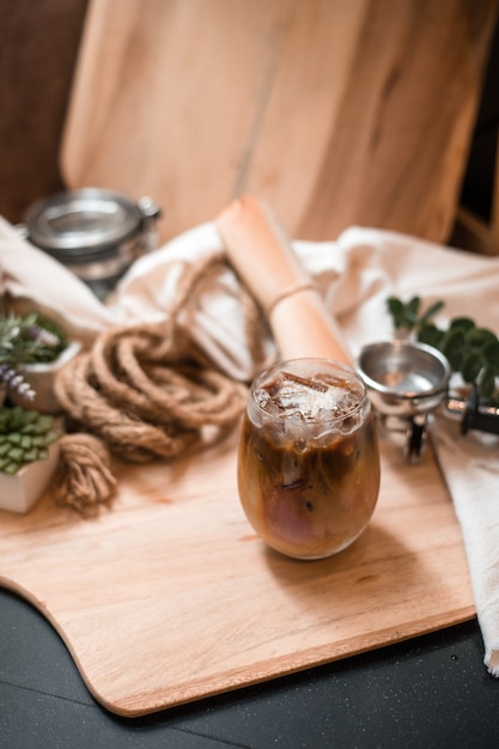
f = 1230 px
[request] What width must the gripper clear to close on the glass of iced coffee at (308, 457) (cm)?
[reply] 8.4 centimeters
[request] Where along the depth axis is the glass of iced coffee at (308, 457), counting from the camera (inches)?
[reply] 28.7 inches
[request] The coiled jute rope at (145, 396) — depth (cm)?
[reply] 85.4 centimeters
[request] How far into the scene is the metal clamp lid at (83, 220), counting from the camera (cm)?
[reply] 103.0 centimeters
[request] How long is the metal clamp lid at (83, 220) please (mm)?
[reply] 110 millimeters
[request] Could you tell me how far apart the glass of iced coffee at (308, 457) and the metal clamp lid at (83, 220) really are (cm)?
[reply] 39.1 centimeters
